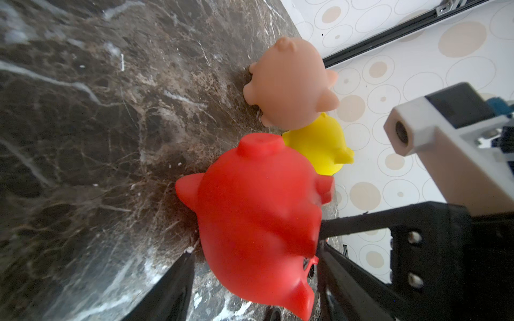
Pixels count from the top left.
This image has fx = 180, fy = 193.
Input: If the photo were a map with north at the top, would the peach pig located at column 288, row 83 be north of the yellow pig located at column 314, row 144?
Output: yes
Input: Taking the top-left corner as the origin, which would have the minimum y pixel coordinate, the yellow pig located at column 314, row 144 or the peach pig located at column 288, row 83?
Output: the peach pig
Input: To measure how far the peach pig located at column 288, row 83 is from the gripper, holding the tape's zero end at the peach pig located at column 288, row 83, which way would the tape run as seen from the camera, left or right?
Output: left
